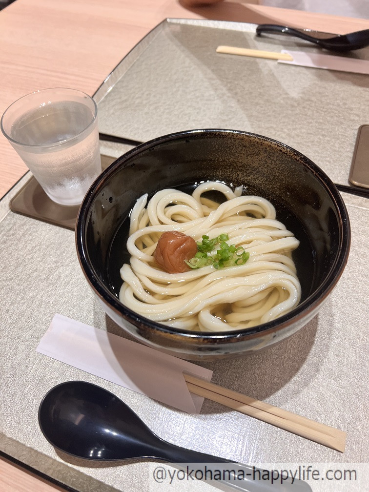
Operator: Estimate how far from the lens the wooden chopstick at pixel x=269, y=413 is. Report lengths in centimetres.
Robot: Approx. 28 centimetres.
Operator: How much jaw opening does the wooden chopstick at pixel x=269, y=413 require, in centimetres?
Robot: Approx. 1 centimetre.
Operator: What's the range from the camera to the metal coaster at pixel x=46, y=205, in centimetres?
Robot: Approx. 40 centimetres.
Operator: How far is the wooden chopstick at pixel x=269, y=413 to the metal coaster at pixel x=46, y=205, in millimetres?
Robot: Approx. 247 millimetres.
